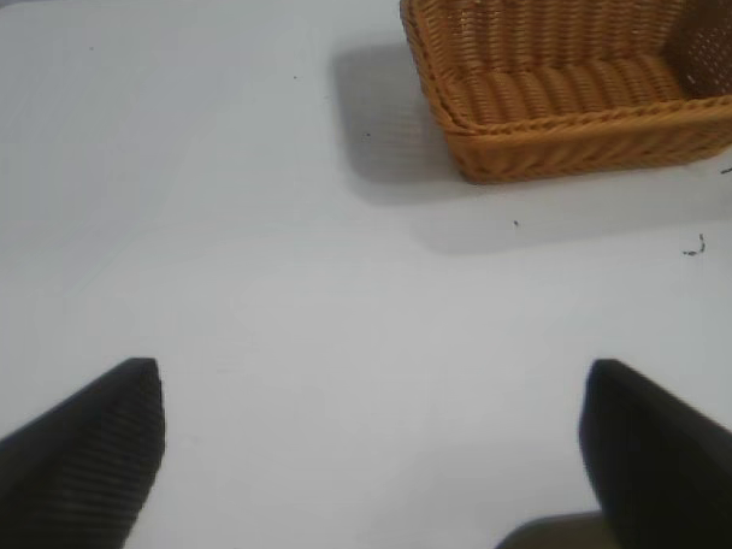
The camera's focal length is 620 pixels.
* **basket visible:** Yes.
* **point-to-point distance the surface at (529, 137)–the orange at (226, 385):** No orange visible.
